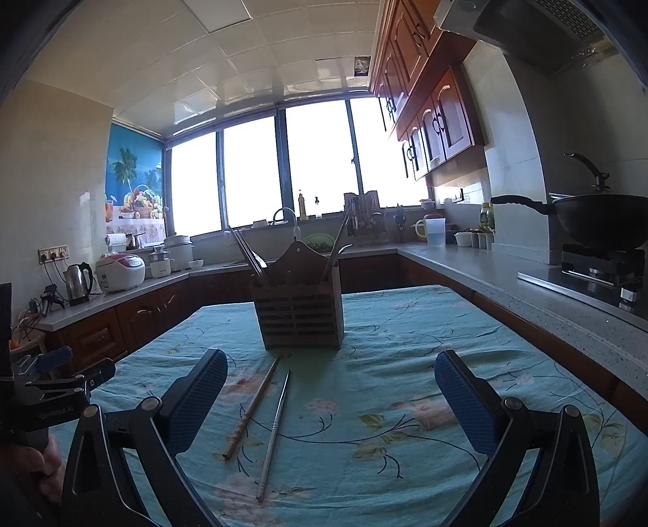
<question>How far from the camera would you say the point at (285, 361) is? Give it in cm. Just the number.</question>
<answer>38.4</answer>
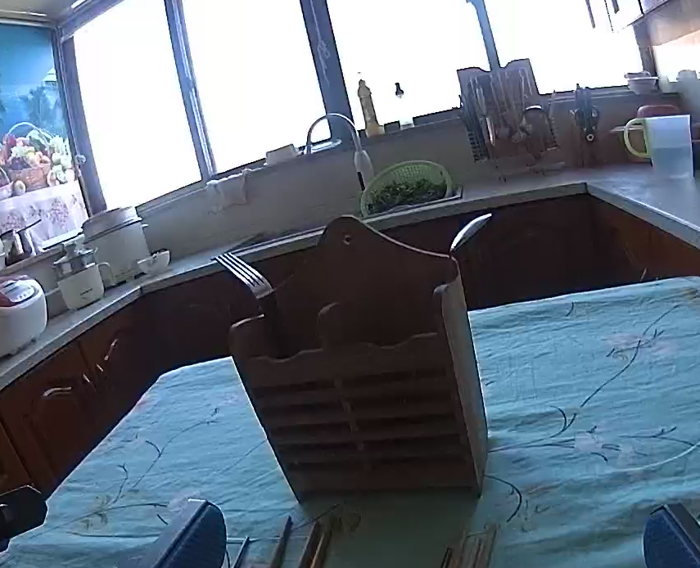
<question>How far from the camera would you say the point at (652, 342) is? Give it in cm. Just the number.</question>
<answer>41.7</answer>
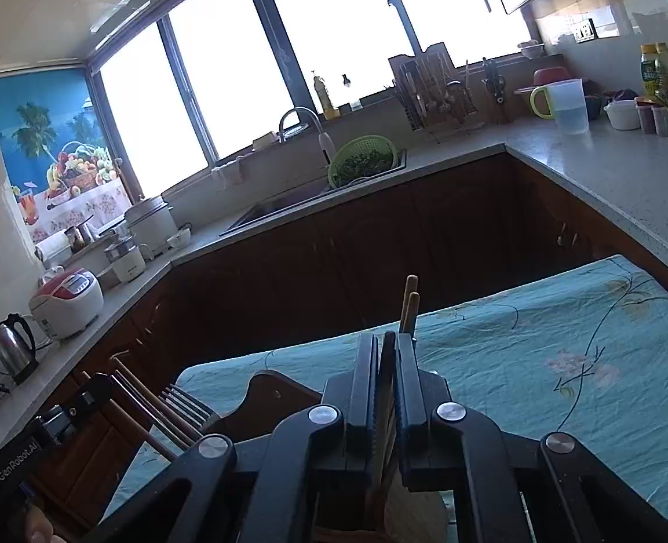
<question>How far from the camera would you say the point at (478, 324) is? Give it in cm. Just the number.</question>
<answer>42.0</answer>
